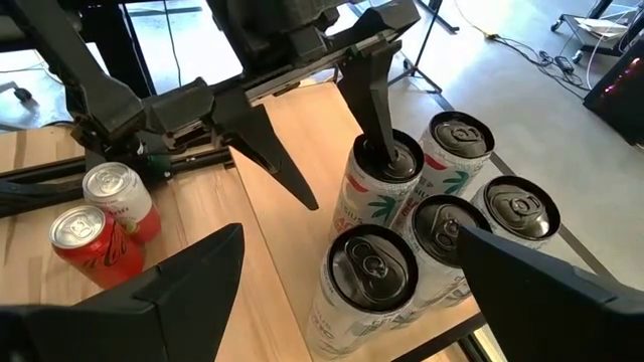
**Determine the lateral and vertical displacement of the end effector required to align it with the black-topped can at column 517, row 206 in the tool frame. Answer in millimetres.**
right 122, down 42

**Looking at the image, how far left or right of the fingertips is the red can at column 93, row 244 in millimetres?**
left 275

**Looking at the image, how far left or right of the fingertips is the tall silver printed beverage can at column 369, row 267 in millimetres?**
right 13

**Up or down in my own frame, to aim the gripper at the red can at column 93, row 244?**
down

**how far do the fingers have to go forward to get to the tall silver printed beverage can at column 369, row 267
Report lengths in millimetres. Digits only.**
61

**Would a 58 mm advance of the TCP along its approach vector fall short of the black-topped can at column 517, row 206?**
Yes

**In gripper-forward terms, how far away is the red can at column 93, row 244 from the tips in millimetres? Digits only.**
216

